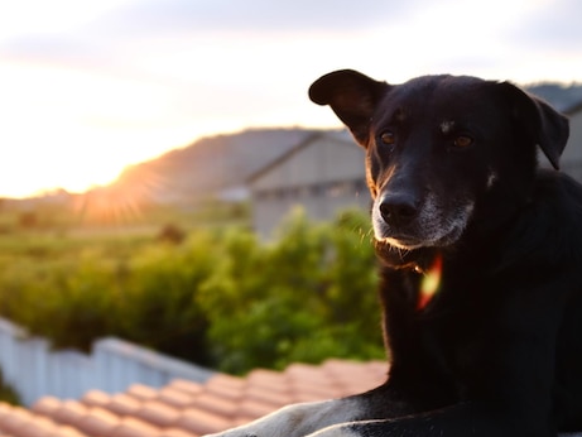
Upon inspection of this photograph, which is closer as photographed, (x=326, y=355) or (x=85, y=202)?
(x=326, y=355)

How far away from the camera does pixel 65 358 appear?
12.8 metres

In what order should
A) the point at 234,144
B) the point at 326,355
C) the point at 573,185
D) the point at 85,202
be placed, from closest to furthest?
1. the point at 573,185
2. the point at 326,355
3. the point at 85,202
4. the point at 234,144

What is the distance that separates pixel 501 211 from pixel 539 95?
48 cm

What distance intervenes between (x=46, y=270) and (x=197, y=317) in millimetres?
6474

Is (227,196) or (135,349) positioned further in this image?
(227,196)

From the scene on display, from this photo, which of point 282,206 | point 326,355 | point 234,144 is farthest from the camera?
point 234,144

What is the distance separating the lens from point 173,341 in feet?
38.6

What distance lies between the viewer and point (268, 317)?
983 centimetres

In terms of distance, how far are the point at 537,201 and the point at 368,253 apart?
288 inches

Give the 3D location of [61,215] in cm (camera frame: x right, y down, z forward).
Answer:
(-1073, -15, 3492)

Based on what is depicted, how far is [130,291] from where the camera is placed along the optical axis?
484 inches

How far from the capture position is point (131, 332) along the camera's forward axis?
12042mm

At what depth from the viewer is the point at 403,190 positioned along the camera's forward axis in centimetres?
228

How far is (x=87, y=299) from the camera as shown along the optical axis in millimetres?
12595

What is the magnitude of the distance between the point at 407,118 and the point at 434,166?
23 centimetres

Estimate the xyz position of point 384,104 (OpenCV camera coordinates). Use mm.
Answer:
(333, -407, 2712)

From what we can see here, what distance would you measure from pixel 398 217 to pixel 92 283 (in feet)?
36.0

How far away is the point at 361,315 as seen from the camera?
1006 centimetres

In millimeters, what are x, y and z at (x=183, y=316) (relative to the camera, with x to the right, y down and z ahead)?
(-1675, 1527, 11718)

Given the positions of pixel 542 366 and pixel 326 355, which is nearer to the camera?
pixel 542 366

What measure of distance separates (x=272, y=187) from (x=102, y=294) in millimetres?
6556

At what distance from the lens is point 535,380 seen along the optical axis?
6.92 ft
